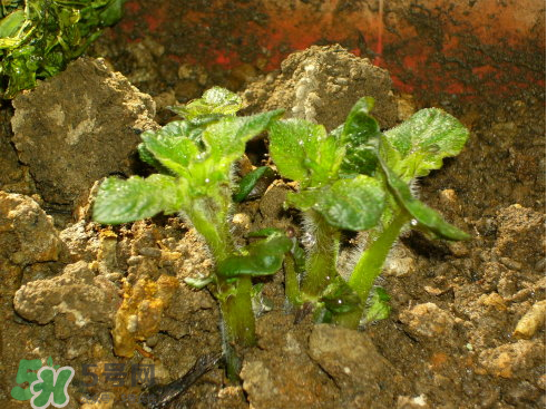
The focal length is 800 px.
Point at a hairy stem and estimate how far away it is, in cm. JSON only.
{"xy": [227, 290], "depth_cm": 23.6}
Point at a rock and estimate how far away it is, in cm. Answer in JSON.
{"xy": [324, 87], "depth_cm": 30.6}
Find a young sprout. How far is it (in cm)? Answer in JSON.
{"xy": [203, 201], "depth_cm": 22.4}
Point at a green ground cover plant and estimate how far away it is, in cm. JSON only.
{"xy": [324, 197], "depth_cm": 21.6}
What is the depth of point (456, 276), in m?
0.273
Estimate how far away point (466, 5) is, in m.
0.343
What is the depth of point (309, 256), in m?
0.249
